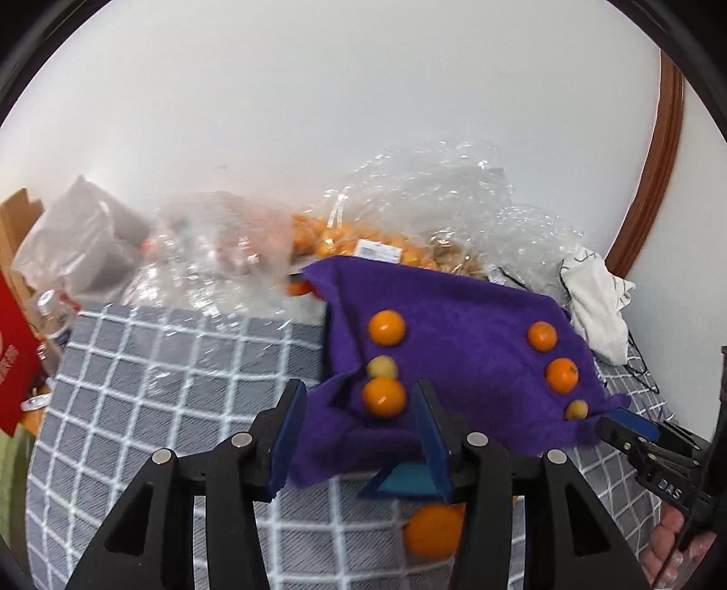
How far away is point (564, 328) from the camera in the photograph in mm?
313

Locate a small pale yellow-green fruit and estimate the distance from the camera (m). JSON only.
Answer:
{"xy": [383, 366], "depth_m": 0.225}

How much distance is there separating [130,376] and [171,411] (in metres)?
0.059

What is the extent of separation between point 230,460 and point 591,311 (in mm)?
491

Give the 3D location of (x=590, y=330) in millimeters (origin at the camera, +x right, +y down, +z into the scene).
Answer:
(358, 24, 322)

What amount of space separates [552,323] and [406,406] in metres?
0.269

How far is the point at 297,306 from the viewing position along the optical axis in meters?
0.294

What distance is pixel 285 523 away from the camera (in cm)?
14.1

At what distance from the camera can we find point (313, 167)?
14.47 inches

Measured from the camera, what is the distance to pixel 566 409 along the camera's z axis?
0.238 metres

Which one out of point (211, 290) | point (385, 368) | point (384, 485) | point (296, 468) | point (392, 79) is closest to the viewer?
point (296, 468)

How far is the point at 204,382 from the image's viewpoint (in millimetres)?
205

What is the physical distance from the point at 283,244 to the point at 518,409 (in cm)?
30.5

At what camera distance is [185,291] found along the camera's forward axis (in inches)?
9.48

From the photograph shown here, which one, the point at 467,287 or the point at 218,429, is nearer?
the point at 218,429

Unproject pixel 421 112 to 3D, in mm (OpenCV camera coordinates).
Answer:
(90, -293, 319)

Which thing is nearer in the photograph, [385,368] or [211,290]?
[385,368]

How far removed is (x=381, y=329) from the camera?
254 millimetres
